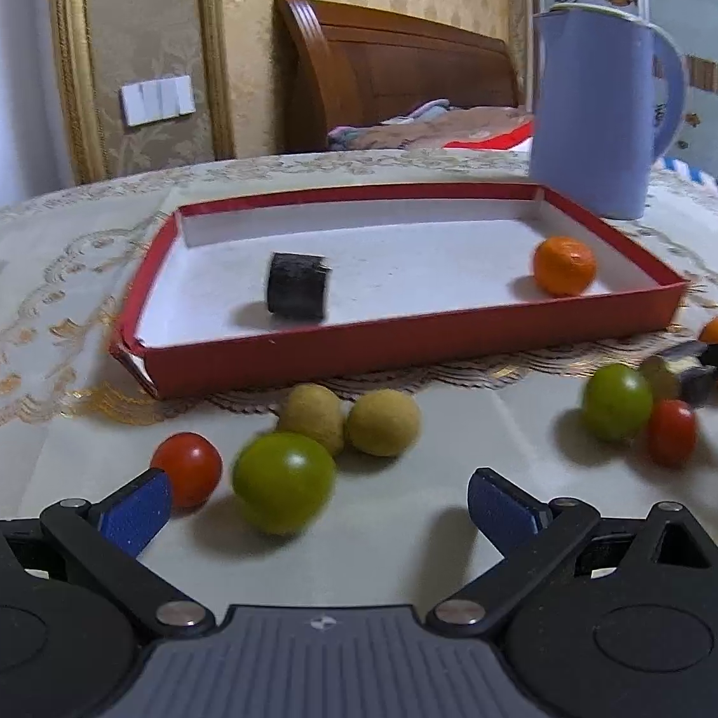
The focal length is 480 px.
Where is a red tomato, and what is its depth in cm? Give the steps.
Location: (188, 467)
Opposite edges: (172, 435), (206, 501)
Span in pixels = √((206 - 172)² + (501 - 435)²) = 74 px
Actual span ≈ 2.6 cm
Depth = focal length × actual span / span in pixels = 480 × 2.6 / 74 = 16.9 cm
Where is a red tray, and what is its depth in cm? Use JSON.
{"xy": [390, 337], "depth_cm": 20.6}
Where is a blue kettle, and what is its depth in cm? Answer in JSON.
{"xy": [600, 108], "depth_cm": 37.4}
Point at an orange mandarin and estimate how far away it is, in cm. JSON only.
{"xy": [565, 265], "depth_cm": 25.7}
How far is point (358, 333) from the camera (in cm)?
20.1
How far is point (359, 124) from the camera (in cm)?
124.3
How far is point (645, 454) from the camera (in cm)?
16.9
